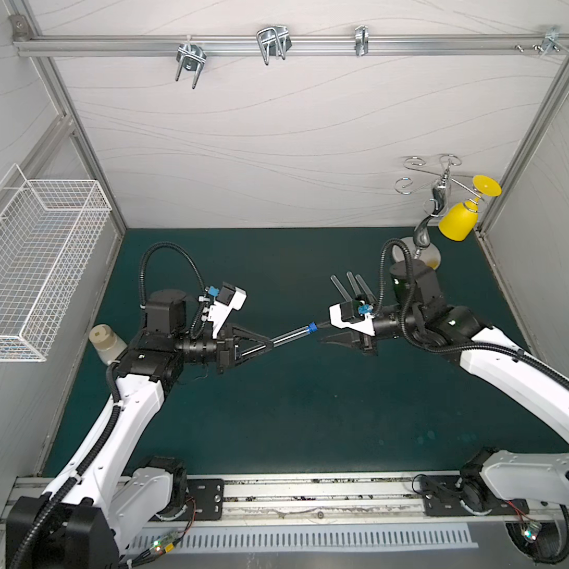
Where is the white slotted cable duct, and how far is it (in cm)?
(150, 541), 69.9 cm
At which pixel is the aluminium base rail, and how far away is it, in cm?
(254, 503), 75.9 cm
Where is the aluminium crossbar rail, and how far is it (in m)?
(21, 44), 0.778 m
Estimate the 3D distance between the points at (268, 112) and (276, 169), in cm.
18.5
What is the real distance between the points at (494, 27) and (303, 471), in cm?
102.8
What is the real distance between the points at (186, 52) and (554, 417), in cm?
88.7
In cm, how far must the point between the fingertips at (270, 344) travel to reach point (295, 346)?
4.6
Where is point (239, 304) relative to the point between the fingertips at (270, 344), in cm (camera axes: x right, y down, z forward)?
-5.2, -7.7, -3.6
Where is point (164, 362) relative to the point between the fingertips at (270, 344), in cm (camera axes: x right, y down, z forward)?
-15.3, 0.1, -12.3
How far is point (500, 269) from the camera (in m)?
1.198
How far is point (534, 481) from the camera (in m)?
0.550
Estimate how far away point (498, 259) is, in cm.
122.4
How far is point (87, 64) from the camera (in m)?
0.875
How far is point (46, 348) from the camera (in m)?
0.606
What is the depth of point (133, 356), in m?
0.583
